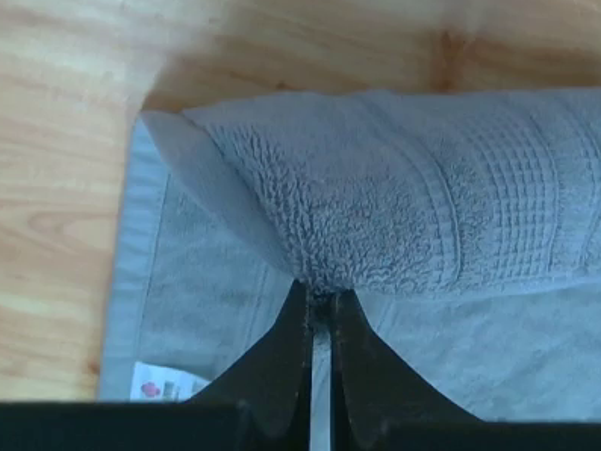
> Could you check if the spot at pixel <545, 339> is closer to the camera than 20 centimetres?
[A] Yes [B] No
B
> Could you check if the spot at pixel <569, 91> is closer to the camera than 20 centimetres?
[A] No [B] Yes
A
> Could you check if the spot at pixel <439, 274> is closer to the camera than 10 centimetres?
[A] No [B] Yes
A
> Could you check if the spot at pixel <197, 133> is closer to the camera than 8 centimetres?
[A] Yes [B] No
B
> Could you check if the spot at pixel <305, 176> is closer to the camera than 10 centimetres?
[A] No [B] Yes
A
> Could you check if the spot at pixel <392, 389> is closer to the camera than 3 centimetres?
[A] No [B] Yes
A
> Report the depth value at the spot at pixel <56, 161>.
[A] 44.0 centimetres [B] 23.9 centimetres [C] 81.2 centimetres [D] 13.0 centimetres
B
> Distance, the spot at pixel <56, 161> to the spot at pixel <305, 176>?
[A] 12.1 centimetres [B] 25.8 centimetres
A
